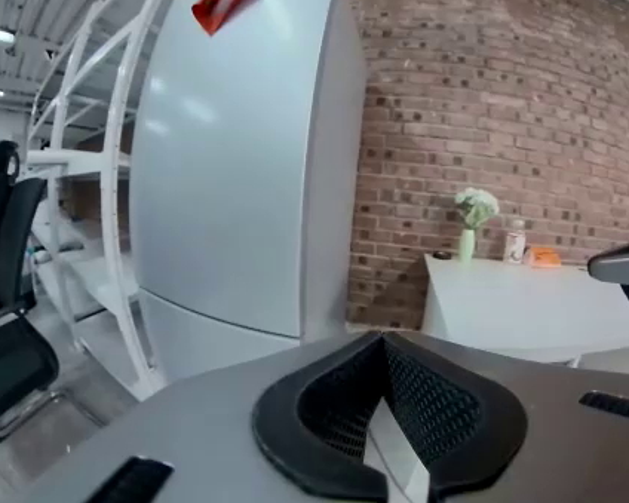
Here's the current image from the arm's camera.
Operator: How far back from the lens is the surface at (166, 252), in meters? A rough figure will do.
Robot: About 0.51 m from the camera.
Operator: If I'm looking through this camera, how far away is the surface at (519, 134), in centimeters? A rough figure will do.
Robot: That's 59 cm.
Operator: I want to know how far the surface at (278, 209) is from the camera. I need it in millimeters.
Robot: 387 mm, roughly.
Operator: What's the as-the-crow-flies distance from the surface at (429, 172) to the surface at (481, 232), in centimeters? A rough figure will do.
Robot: About 34 cm, straight-line.
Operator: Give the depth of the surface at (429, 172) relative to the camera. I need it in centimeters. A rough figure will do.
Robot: Somewhere near 79 cm.
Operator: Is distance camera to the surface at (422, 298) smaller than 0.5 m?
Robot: No
